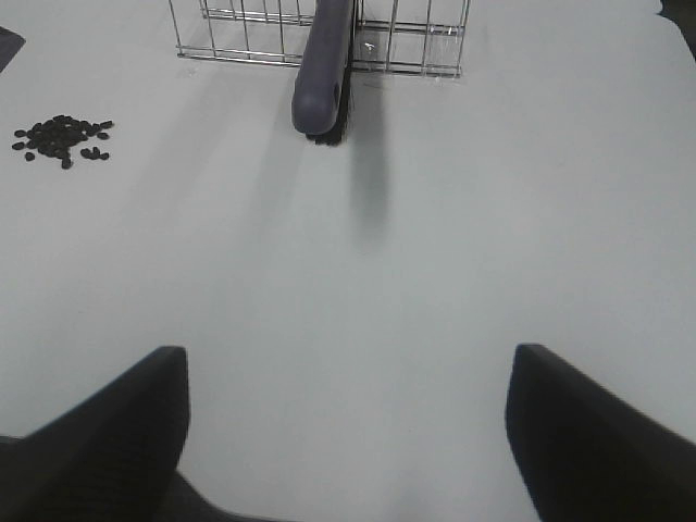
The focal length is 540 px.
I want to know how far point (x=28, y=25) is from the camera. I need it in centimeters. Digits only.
60.4
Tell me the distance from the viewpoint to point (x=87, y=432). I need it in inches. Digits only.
3.2
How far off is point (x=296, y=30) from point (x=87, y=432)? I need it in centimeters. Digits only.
59.3
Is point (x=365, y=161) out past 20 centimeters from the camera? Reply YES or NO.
YES
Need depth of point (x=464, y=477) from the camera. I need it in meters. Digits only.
0.320
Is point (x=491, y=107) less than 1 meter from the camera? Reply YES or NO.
YES
